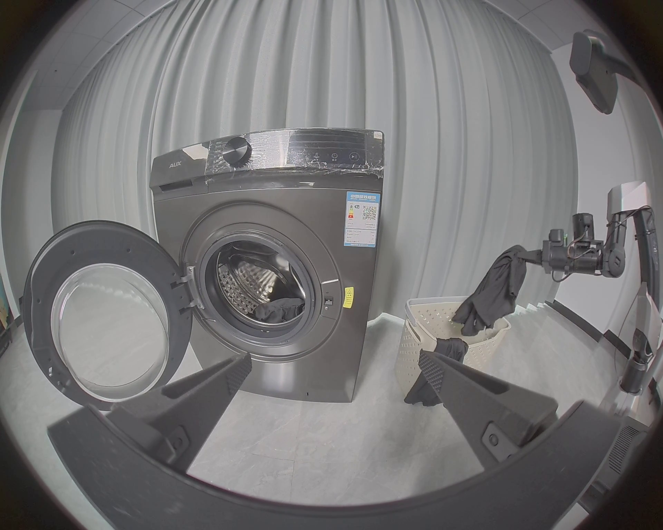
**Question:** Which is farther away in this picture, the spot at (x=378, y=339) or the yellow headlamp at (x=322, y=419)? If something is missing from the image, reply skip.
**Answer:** skip

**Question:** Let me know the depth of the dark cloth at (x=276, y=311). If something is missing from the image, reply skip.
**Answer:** 0.634 m

